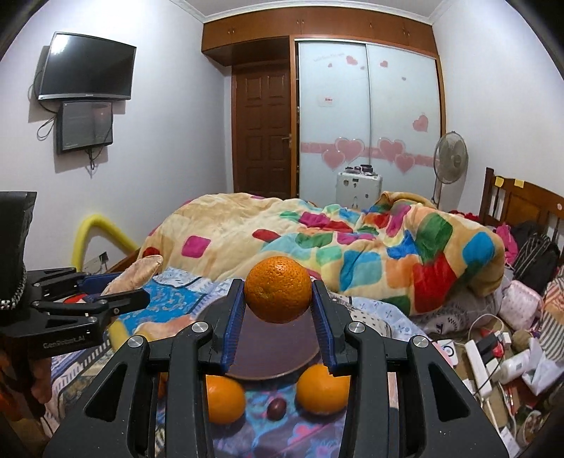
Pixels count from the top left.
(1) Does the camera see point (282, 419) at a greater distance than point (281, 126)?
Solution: No
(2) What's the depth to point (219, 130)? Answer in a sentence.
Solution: The distance from the camera to point (219, 130) is 98 in.
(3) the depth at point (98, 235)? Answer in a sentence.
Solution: Point (98, 235) appears at a camera distance of 41 in.
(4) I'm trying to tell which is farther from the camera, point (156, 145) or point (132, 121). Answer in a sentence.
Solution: Between point (132, 121) and point (156, 145), the one that lies farther from the camera is point (156, 145).
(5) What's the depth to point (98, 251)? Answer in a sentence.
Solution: The camera's distance to point (98, 251) comes out to 41 in.
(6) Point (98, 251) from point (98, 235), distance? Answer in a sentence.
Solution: A string stretched from point (98, 251) to point (98, 235) would measure 4 in.
